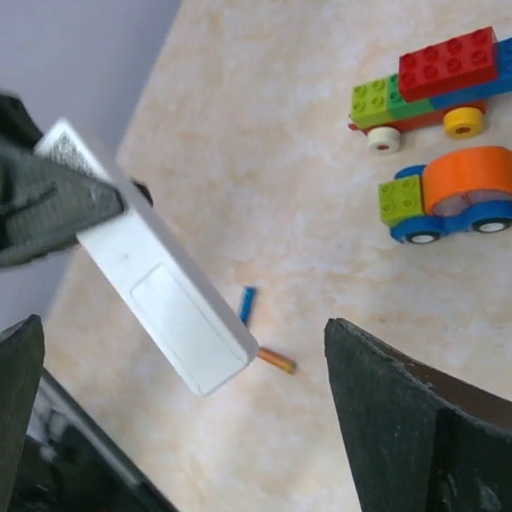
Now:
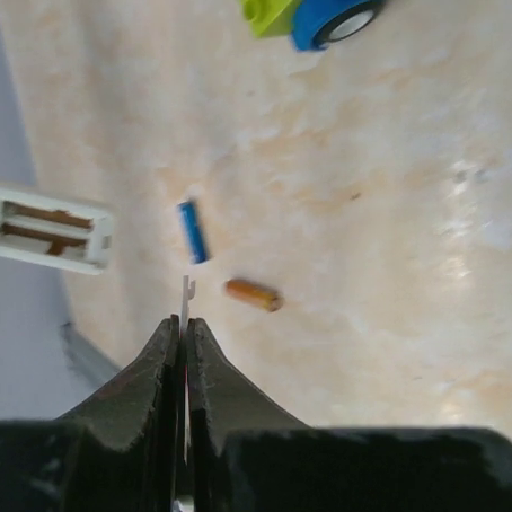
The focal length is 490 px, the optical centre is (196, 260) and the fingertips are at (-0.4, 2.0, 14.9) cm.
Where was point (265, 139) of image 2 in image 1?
[336, 272]
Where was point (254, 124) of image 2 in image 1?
[332, 262]
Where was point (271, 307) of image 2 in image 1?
[289, 371]
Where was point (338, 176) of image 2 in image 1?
[377, 306]
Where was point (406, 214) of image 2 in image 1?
[408, 337]
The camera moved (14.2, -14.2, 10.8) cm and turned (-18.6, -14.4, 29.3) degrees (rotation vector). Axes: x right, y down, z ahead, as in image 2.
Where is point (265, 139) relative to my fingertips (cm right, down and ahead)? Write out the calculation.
In image 1: (336, 272)
Lens distortion: small
With the camera's turn undone = (336, 272) rotated by (18.6, 14.4, -29.3) degrees = (435, -15)
Shift in x = 435 - 265 = 170 px
Pixels from centre = 435 - 196 = 239 px
Depth = (focal length * move right - pixels from centre * move ahead) / shift = (490 * 14.2 - 239 * 10.8) / 170 = (6958 - 2581.2) / 170 = 4376.8 / 170 = 25.7 cm
Right of the camera = (x - centre x) * depth / focal length = (265 - 196) * 25.7 / 490 = 3.6 cm
Down from the camera = (y - centre y) * depth / focal length = (139 - 260) * 25.7 / 490 = -6.3 cm
From the fingertips = (right, down, depth) - fingertips = (3.6, -6.3, 25.7) - (-0.4, 2.0, 14.9) = (4.0, -8.3, 10.8) cm
Between the fingers? no
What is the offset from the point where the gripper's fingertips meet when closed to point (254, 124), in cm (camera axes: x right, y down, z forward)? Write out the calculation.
In image 1: (332, 262)
Lens distortion: small
With the camera's turn undone = (332, 262) rotated by (18.6, 14.4, -29.3) degrees = (425, -23)
Shift in x = 425 - 254 = 171 px
Pixels from centre = 425 - 196 = 229 px
Depth = (focal length * move right - pixels from centre * move ahead) / shift = (490 * 14.2 - 229 * 10.8) / 171 = (6958 - 2473.2) / 171 = 4484.8 / 171 = 26.2 cm
Right of the camera = (x - centre x) * depth / focal length = (254 - 196) * 26.2 / 490 = 3.1 cm
Down from the camera = (y - centre y) * depth / focal length = (124 - 260) * 26.2 / 490 = -7.3 cm
From the fingertips = (right, down, depth) - fingertips = (3.1, -7.3, 26.2) - (-0.4, 2.0, 14.9) = (3.5, -9.3, 11.3) cm
Between the fingers? no
